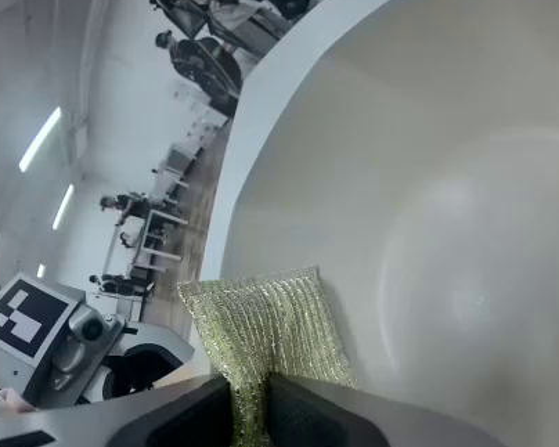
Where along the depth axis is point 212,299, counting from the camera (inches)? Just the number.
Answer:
4.1
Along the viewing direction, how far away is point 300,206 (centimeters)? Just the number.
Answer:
14.9
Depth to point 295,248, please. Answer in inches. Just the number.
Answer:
5.6
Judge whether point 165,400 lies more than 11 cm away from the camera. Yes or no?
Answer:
No.
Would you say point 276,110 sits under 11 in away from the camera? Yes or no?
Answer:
No.
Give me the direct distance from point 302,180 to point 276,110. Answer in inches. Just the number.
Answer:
13.1
